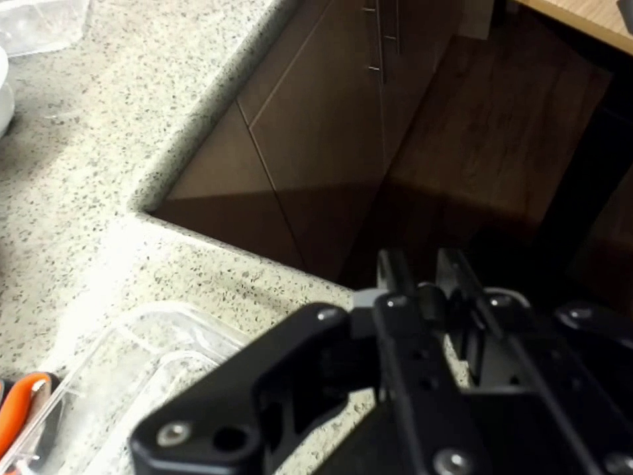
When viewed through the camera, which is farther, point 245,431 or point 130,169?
point 130,169

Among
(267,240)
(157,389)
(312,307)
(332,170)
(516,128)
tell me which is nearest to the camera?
(312,307)

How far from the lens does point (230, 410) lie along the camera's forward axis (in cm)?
9.0

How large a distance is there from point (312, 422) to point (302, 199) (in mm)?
686

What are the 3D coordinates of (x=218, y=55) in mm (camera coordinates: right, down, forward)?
(-99, -185, 501)

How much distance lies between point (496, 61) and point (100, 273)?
1.425m

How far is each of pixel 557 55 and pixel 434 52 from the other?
42.2 centimetres

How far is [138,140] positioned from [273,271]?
0.626 ft

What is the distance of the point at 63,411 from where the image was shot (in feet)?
1.078

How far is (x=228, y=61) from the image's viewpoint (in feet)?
1.623

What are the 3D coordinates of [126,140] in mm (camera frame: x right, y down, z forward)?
(-178, -91, 463)

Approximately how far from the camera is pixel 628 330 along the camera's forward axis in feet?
0.367

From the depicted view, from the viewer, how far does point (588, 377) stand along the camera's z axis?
9.0 centimetres

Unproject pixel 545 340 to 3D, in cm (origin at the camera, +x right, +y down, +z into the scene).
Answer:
(4.9, 2.2, 10.2)

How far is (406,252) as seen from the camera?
1219mm

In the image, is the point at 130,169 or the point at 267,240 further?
the point at 267,240

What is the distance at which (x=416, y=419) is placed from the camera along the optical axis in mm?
77

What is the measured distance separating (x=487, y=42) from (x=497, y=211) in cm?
62.8

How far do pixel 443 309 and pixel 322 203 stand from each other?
29.46 inches

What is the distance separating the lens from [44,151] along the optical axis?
46.8 centimetres

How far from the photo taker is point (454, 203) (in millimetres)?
1267

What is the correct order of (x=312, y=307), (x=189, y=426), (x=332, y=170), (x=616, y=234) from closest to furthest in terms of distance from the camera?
(x=189, y=426), (x=312, y=307), (x=332, y=170), (x=616, y=234)

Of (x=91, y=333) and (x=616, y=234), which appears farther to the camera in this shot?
(x=616, y=234)
